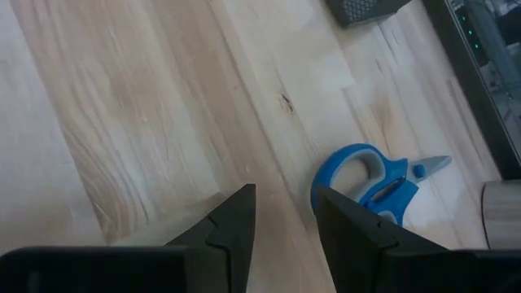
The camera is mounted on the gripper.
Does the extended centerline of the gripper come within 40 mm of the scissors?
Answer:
No
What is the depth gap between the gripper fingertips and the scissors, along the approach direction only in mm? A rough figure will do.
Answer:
Roughly 45 mm
